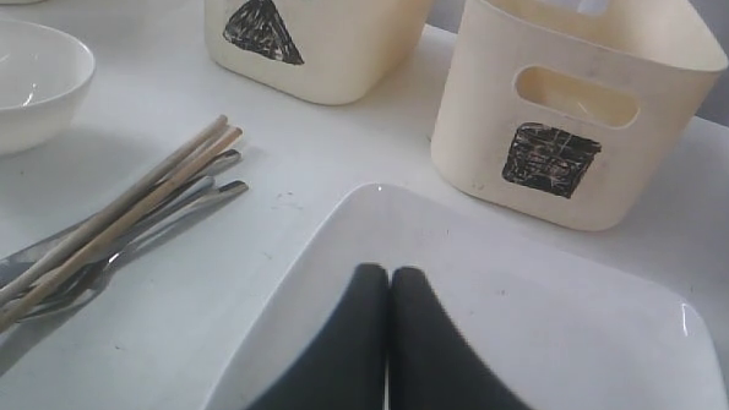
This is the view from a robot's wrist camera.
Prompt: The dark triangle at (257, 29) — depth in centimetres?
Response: about 49 cm

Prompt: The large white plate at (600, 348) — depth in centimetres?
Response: about 36 cm

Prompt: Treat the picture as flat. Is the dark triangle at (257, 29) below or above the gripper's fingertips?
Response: above

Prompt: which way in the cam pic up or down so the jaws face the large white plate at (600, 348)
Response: down

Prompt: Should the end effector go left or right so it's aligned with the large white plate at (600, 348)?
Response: right

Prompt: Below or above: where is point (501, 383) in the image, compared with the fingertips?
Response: below

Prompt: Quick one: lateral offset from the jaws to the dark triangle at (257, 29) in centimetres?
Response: left by 10 cm

